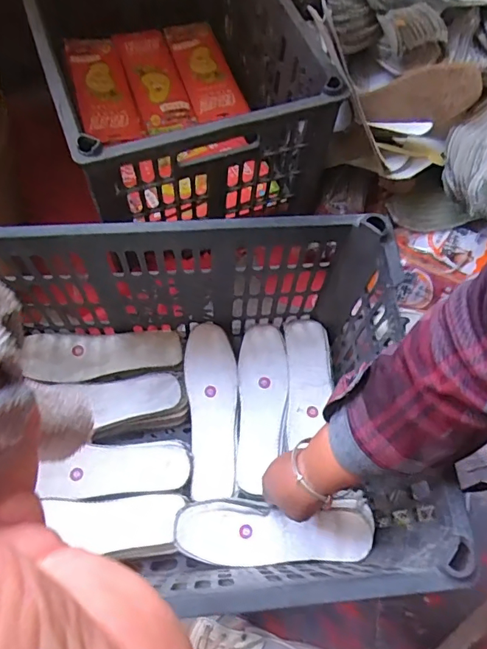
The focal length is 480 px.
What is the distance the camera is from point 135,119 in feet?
2.690

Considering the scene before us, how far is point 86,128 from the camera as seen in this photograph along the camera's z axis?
796 millimetres

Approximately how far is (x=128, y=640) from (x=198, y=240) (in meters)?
0.430

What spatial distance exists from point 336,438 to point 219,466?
0.846 ft

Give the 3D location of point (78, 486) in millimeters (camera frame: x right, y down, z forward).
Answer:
(-201, 197, 581)

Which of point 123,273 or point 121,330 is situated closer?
point 123,273

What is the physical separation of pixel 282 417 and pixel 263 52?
0.599m

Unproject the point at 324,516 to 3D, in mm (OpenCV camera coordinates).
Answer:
(92, 219, 544)

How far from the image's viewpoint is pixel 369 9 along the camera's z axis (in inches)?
27.45

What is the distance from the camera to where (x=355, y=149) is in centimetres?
68.5

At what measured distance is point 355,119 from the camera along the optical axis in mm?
667

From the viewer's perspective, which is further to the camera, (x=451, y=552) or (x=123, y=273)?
(x=123, y=273)

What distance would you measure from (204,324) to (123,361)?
4.76 inches

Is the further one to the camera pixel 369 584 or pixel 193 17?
pixel 193 17

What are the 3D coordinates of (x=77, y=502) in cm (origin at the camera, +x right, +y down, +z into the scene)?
(-20.0, 21.4, 57.2)

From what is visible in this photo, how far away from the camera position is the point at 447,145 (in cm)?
69.0

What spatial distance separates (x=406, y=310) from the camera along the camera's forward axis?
737 millimetres

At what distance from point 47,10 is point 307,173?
1.959 feet

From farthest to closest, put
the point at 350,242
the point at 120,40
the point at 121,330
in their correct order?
the point at 120,40, the point at 121,330, the point at 350,242

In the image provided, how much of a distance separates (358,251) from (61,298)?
35.8 centimetres

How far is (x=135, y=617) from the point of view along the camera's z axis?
0.109m

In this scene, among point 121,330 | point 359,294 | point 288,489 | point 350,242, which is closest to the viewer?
point 288,489

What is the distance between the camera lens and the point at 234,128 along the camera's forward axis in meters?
0.558
